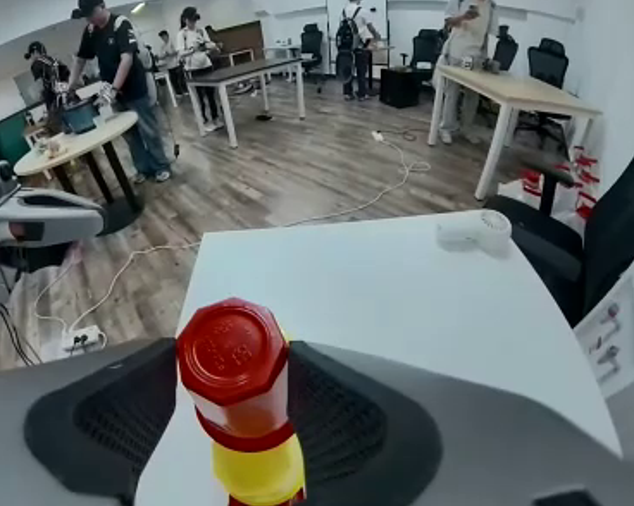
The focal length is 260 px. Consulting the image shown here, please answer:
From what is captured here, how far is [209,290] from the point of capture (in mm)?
400

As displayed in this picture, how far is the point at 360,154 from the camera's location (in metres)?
2.380

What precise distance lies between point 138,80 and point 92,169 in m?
0.880

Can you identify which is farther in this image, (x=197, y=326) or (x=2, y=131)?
(x=2, y=131)

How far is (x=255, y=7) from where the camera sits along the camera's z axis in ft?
14.363

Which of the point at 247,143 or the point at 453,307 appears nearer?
the point at 453,307

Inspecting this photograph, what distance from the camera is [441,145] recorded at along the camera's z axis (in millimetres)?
2509

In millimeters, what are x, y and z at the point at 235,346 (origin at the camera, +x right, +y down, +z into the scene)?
(-31, 38, 99)

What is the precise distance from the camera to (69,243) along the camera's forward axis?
18.8cm

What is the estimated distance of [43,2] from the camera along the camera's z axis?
54.45 inches

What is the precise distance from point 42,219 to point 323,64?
5.843 m

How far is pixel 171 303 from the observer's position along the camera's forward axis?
123.9 centimetres

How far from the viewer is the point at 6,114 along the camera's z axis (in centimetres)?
242.5

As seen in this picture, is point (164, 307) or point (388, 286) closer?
point (388, 286)

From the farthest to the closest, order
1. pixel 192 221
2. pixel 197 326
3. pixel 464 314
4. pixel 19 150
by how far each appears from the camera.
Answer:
pixel 19 150 > pixel 192 221 > pixel 464 314 > pixel 197 326

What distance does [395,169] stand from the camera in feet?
7.135

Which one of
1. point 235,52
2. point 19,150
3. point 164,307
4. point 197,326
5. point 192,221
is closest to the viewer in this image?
point 197,326

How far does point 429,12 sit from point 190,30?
11.883 ft

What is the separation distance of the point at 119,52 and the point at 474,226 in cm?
233.3

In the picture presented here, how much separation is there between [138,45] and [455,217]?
2280mm

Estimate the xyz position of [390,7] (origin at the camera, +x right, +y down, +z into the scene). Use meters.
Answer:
(1.521, -3.882, 3.341)

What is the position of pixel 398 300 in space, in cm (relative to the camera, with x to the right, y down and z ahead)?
(12.3, 7.1, 40.6)

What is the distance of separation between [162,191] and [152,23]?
4.990 metres
